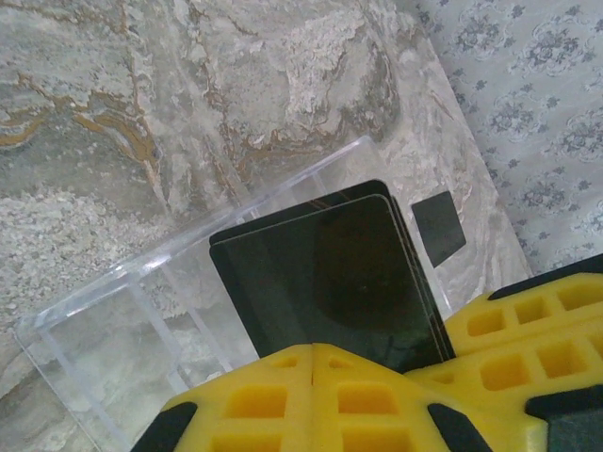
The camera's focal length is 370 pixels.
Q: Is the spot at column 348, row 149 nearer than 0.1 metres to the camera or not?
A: Nope
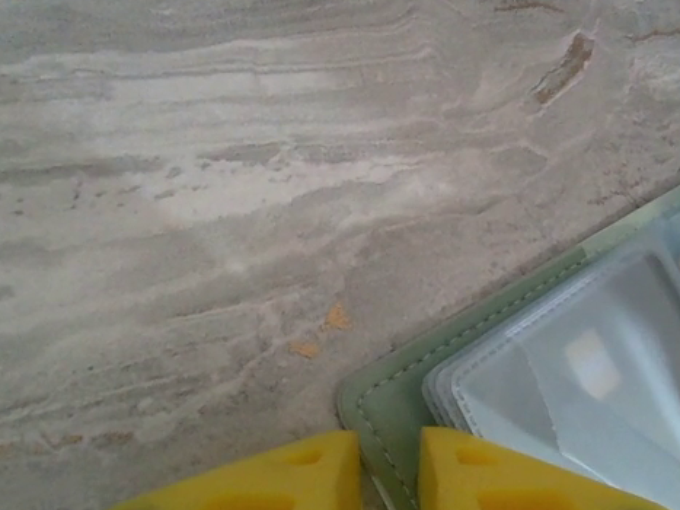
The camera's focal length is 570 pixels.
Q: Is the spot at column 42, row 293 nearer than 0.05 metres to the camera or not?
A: Nope
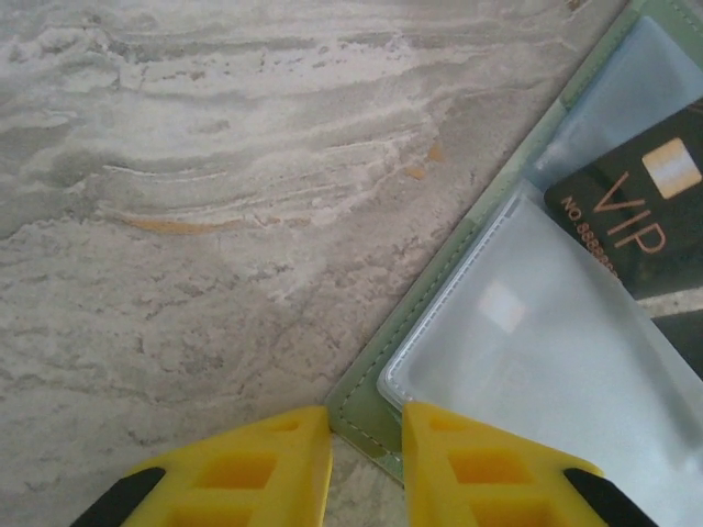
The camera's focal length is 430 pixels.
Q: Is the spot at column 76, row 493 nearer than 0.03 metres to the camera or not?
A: Nope
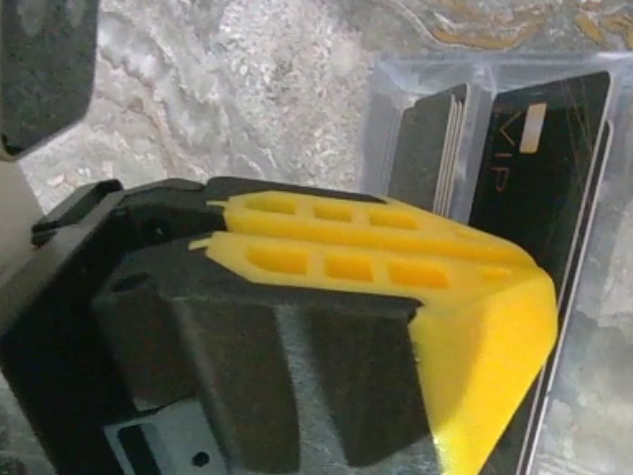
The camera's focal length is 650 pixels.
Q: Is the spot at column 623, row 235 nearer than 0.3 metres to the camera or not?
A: Yep
